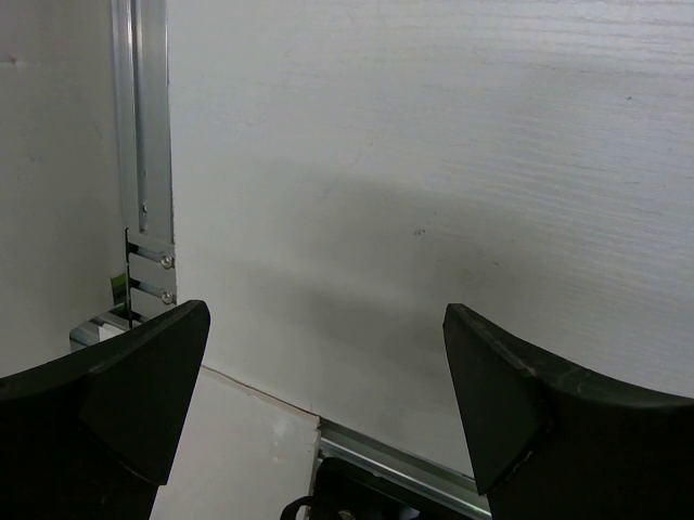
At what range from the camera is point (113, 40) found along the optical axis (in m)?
0.277

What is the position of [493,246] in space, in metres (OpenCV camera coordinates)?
(0.070, -0.008, 0.193)

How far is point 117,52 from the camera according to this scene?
0.276m

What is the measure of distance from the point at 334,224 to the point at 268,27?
10.2 cm

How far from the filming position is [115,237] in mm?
332

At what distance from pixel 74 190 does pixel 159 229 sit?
0.070 meters

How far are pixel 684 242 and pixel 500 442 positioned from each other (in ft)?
0.415

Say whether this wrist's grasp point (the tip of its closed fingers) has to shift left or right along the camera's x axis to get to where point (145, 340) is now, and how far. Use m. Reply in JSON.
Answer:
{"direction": "left", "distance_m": 0.042}

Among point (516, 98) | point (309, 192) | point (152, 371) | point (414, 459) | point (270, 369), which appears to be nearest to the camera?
point (152, 371)

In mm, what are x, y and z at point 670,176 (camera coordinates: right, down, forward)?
(125, -33, 158)

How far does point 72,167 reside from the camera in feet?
0.977

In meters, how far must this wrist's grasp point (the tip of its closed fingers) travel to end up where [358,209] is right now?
0.081

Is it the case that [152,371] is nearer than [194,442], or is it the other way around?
[152,371]

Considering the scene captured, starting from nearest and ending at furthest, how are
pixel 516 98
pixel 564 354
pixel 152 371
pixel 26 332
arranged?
pixel 152 371, pixel 516 98, pixel 564 354, pixel 26 332

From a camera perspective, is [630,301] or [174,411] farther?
[630,301]

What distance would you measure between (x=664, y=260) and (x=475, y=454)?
118mm

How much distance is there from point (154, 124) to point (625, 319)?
11.21 inches

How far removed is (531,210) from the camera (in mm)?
182

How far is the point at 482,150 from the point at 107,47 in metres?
0.264

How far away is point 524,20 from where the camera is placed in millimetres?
162

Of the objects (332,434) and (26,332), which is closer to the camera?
(332,434)

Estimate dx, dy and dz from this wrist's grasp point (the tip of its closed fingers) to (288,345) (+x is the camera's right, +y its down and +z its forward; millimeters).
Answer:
(-25, 33, 112)

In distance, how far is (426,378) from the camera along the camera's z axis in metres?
0.229

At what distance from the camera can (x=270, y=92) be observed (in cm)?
21.6

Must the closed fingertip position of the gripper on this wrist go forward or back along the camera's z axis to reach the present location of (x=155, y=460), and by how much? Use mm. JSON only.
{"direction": "back", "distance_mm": 40}

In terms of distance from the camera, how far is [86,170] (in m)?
0.307

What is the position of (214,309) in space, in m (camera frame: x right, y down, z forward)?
(-0.082, 0.030, 0.280)
